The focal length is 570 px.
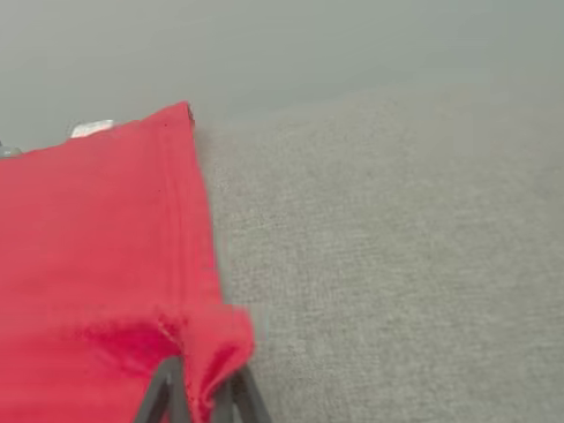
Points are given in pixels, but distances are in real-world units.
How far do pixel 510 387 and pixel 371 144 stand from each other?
0.139 m

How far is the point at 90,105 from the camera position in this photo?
1.985ft

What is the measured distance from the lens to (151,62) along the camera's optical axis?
585 millimetres

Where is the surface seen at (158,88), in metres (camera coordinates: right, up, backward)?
(-0.127, 0.124, -0.600)

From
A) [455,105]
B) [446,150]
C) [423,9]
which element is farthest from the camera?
[423,9]

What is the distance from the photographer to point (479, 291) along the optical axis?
18.1cm

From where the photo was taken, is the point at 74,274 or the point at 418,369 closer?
the point at 418,369

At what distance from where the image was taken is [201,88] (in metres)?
0.603

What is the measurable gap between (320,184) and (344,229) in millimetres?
35

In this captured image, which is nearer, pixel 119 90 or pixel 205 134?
pixel 205 134

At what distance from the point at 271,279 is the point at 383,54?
0.447 metres

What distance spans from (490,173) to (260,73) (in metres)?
0.399

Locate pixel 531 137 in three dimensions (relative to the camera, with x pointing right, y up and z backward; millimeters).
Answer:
(97, 27, -251)

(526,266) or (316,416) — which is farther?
(526,266)

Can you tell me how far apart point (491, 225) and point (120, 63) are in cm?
46.8

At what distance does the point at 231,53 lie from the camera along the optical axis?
0.587 metres

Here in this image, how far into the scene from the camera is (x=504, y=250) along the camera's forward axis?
0.195 meters

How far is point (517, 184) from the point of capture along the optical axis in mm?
224

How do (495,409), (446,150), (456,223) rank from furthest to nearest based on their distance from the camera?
1. (446,150)
2. (456,223)
3. (495,409)

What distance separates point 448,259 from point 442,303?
0.068 feet

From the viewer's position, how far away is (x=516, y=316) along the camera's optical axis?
171 mm

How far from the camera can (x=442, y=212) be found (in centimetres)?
21.6

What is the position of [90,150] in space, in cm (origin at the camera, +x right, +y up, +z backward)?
(-9.5, 3.1, -28.2)
